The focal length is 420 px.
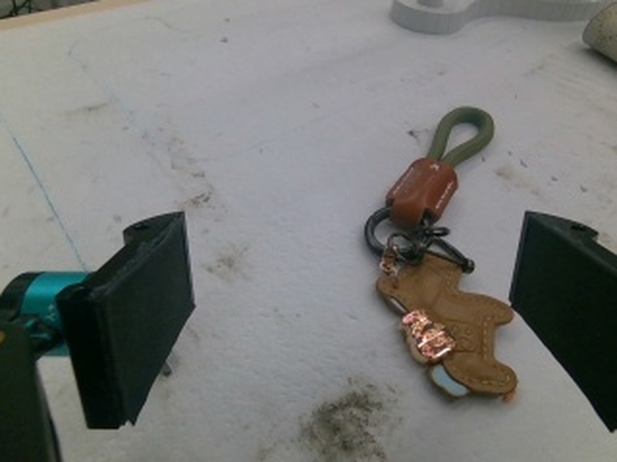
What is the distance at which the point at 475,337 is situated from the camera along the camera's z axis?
0.142m

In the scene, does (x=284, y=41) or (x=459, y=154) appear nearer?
(x=459, y=154)

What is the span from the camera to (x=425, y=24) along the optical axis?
310mm

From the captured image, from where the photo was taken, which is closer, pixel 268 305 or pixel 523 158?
pixel 268 305

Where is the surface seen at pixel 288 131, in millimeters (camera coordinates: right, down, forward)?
(-11, -53, 223)

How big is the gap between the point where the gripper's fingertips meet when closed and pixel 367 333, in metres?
0.045

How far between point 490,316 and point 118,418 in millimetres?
123

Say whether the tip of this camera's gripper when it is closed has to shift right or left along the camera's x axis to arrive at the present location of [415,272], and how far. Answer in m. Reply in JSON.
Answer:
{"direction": "right", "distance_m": 0.029}

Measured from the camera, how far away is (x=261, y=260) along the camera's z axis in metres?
0.166

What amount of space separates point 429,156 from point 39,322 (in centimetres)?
18.0

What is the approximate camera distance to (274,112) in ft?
0.769

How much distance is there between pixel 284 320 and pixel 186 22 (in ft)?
0.848

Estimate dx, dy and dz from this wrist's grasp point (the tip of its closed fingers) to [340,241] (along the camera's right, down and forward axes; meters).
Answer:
(0.002, -0.003, 0.061)

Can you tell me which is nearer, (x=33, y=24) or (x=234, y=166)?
(x=234, y=166)

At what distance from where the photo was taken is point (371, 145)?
0.219 meters

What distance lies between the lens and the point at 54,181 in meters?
0.191

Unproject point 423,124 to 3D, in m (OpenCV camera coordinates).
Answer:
(0.064, -0.060, 0.234)

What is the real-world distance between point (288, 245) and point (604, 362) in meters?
0.117

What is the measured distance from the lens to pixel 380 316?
15.2cm

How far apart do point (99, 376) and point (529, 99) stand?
27.5 centimetres

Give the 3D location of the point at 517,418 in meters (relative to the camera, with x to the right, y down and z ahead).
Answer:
(0.066, 0.059, 0.130)

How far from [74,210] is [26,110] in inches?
3.52

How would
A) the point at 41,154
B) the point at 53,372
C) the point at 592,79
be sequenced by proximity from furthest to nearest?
the point at 592,79 > the point at 41,154 > the point at 53,372

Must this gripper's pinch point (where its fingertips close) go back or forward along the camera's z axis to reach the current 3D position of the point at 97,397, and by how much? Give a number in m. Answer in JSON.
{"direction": "back", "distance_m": 0.043}

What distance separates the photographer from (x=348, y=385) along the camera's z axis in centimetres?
13.5

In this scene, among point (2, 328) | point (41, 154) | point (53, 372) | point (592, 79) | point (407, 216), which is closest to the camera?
point (2, 328)

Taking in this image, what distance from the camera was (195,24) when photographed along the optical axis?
1.010ft
